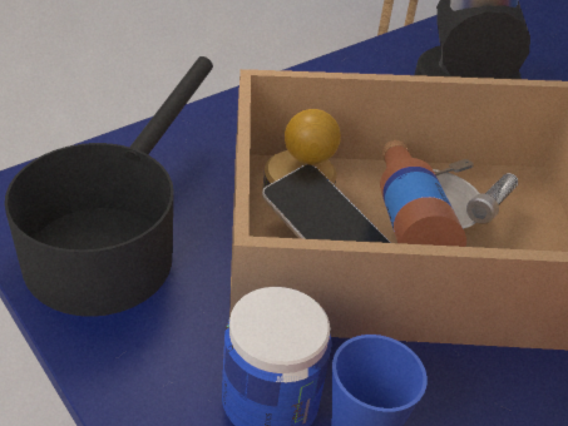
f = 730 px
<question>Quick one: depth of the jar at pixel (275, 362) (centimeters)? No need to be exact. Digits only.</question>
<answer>57</answer>
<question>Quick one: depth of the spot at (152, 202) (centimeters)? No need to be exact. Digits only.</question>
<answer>81</answer>
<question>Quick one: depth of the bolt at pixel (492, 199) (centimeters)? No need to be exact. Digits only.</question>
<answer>82</answer>
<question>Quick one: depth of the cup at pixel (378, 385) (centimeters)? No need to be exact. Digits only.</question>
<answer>65</answer>
